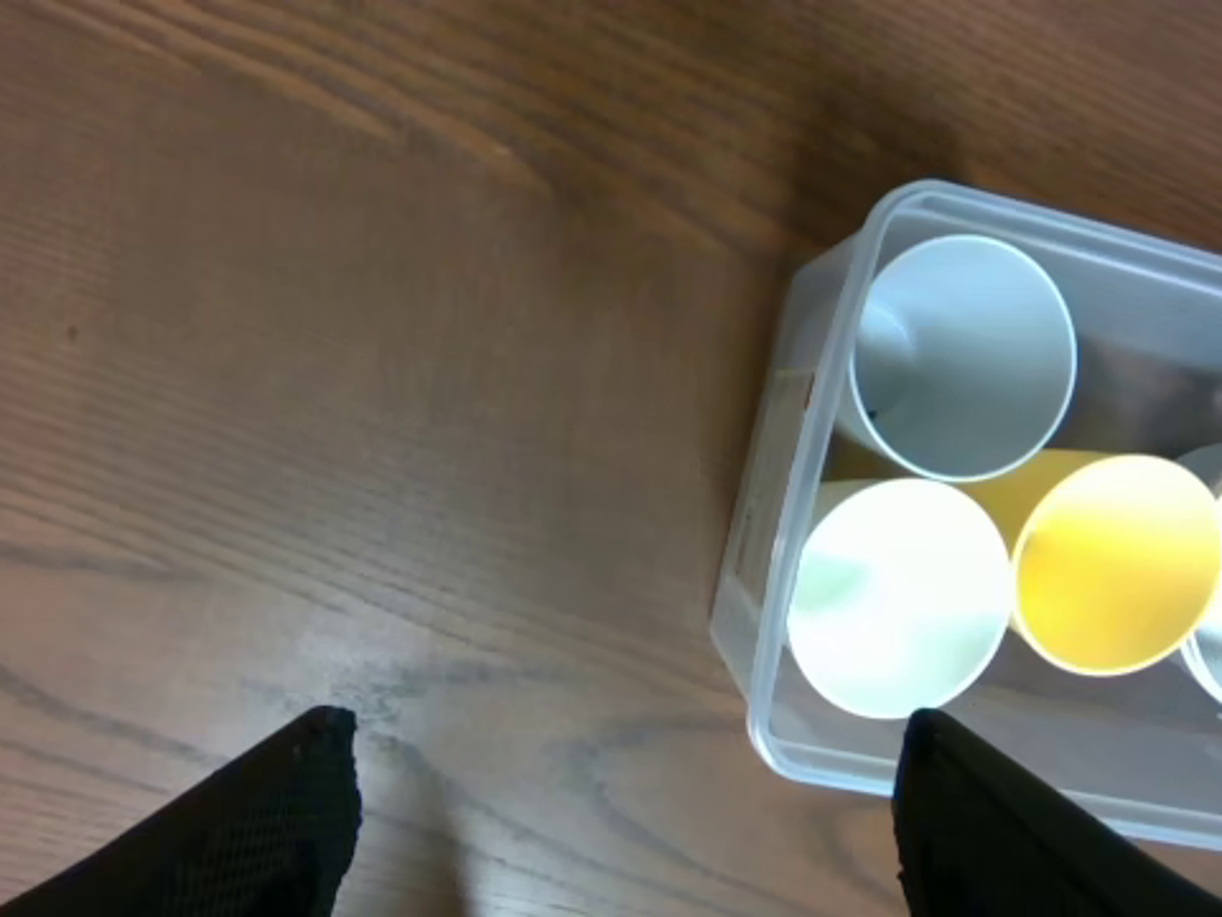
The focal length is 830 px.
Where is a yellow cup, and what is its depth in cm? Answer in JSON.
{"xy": [1103, 518], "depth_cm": 28.3}
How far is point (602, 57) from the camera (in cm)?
32.0
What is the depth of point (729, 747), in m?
0.35
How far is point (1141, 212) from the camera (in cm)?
36.1
